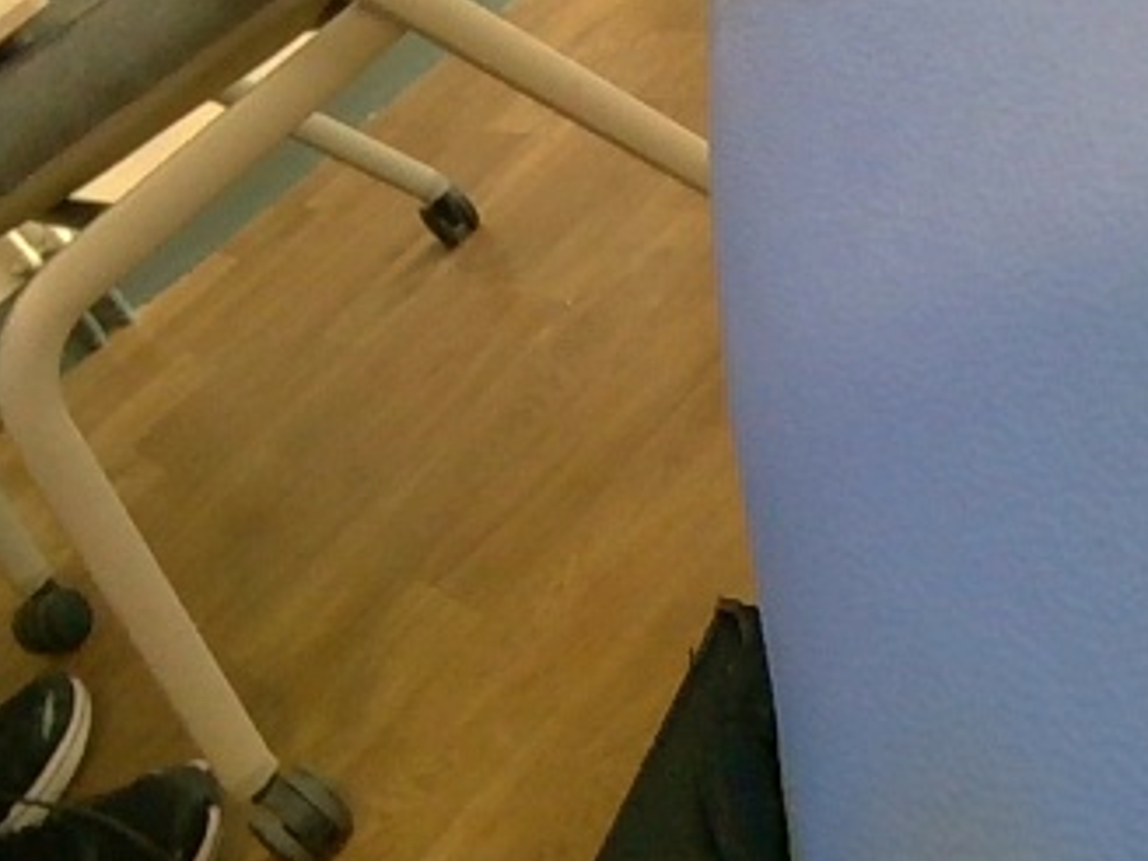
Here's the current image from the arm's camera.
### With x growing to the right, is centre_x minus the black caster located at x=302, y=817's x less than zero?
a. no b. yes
a.

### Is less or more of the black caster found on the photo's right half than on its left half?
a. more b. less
b.

